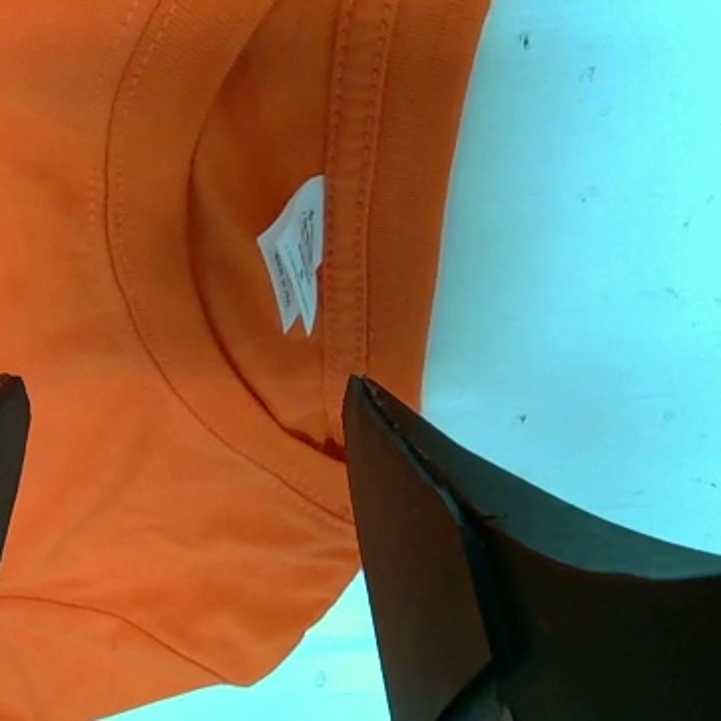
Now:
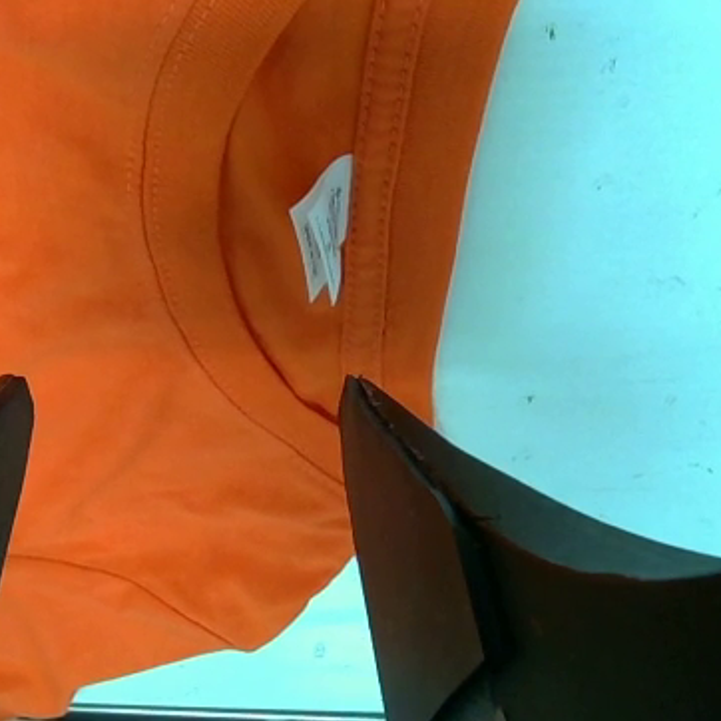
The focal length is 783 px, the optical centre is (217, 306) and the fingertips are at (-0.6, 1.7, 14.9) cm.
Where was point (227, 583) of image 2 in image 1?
[219, 617]
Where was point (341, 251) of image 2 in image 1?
[317, 276]
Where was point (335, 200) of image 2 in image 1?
[308, 223]
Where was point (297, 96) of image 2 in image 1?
[262, 118]
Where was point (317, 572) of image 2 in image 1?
[312, 604]
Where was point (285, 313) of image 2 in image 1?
[262, 342]
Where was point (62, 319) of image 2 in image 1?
[33, 354]
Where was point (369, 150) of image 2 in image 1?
[341, 170]
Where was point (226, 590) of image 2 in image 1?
[218, 624]
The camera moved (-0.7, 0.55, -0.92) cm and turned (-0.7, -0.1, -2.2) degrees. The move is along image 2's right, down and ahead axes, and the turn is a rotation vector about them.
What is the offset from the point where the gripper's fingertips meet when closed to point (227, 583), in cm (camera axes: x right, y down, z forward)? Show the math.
Match in image 1: (219, 617)
Lens distortion: small
Without the rotation = (219, 617) rotated by (0.7, 0.1, 2.2) degrees = (209, 606)
Parallax in y = 606 - 583 = 23 px
Pixels from centre = 606 - 306 = 300 px
Depth = (focal length · move down - pixels from centre · move ahead) / parallax = (783 · 0.55 - 300 · (-0.92)) / 23 = (430.65 - (-276)) / 23 = 706.65 / 23 = 30.7 cm
Right of the camera = (x - centre x) · depth / focal length = (227 - 217) · 30.7 / 783 = 0.4 cm
Down from the camera = (y - centre y) · depth / focal length = (583 - 306) · 30.7 / 783 = 10.9 cm
Offset = (right, down, depth) - fingertips = (0.4, 10.9, 30.7) - (-0.6, 1.7, 14.9) = (1.0, 9.2, 15.8) cm
Between the fingers? no
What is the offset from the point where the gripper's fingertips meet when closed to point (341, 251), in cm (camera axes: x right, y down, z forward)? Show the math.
Match in image 1: (317, 276)
Lens distortion: small
Without the rotation = (317, 276) rotated by (0.7, 0.1, 2.2) degrees = (320, 270)
Parallax in x = 320 - 341 = -21 px
Pixels from centre = 320 - 217 = 103 px
Depth = (focal length · move right - pixels from centre · move ahead) / parallax = (783 · (-0.7) - 103 · (-0.92)) / (-21) = (-548.1 - (-94.76)) / (-21) = -453.34 / (-21) = 21.6 cm
Right of the camera = (x - centre x) · depth / focal length = (341 - 217) · 21.6 / 783 = 3.4 cm
Down from the camera = (y - centre y) · depth / focal length = (251 - 306) · 21.6 / 783 = -1.5 cm
Offset = (right, down, depth) - fingertips = (3.4, -1.5, 21.6) - (-0.6, 1.7, 14.9) = (4.0, -3.2, 6.7) cm
Between the fingers? no
